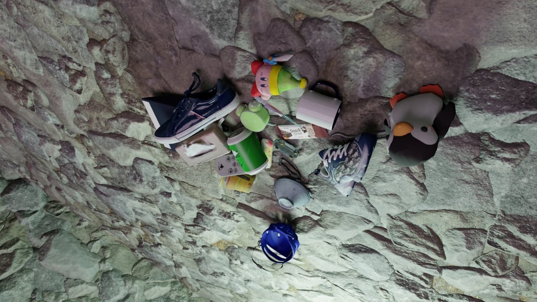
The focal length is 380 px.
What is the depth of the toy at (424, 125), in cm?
84.2
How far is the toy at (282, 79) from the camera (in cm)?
98.4
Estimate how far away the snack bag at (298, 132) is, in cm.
112.0
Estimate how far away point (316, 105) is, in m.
0.940
